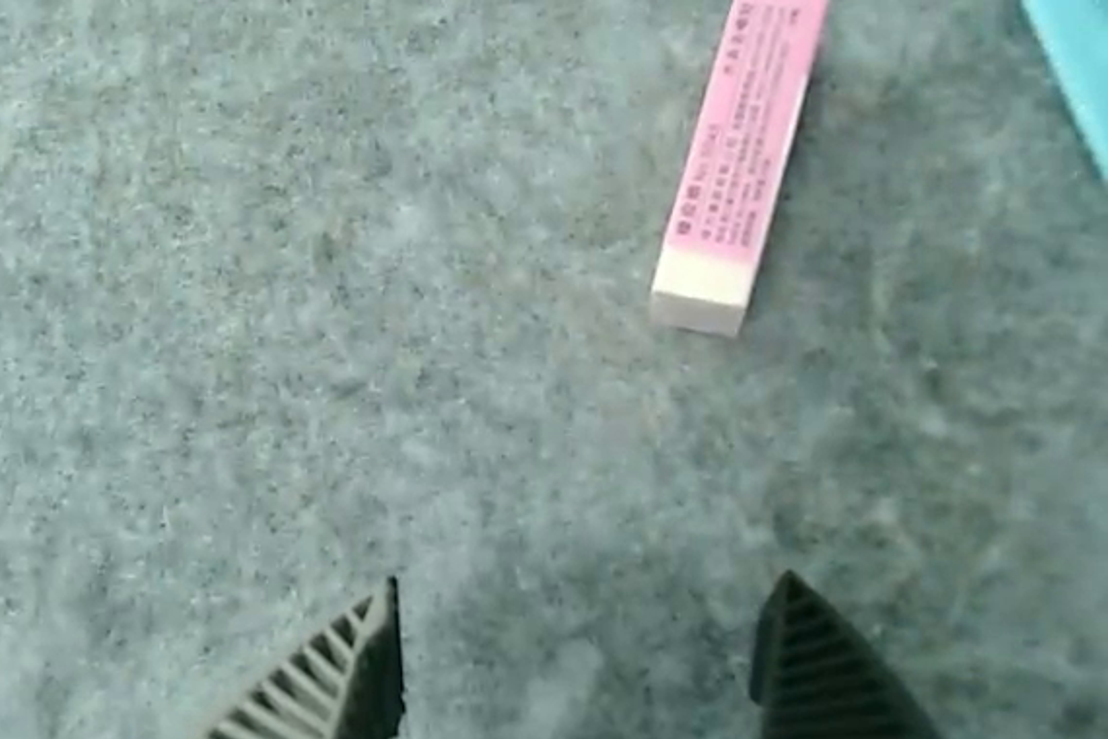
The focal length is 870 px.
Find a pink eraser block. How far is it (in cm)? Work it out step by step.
Pixel: (764, 59)
Edges: (691, 148), (782, 172)
Span in the image = sqrt((782 - 691)**2 + (172 - 148)**2) = 94 px
Actual span ~ 1.4 cm
Distance = focal length * actual span / span in the image = 870 * 1.4 / 94 = 13.0 cm
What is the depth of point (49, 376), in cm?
16.7
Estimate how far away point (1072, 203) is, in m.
0.14
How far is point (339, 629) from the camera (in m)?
0.11
